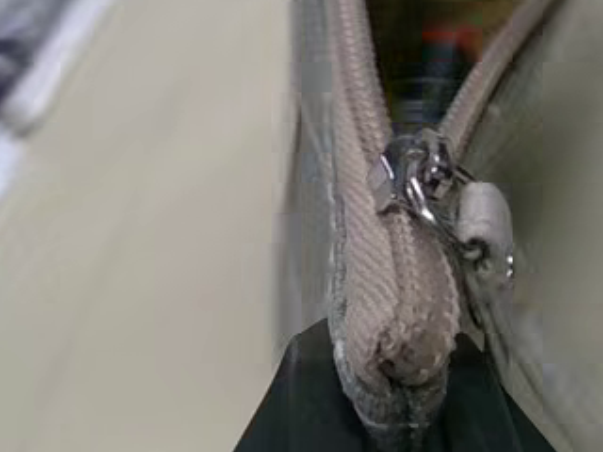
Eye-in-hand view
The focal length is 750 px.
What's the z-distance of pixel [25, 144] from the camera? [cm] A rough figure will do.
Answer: 63
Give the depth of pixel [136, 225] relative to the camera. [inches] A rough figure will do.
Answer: 14
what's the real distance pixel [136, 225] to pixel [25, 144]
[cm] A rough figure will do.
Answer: 33
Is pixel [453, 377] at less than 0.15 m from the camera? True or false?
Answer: true
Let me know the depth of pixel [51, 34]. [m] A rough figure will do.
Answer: 0.69
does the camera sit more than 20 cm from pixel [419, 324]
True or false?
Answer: false
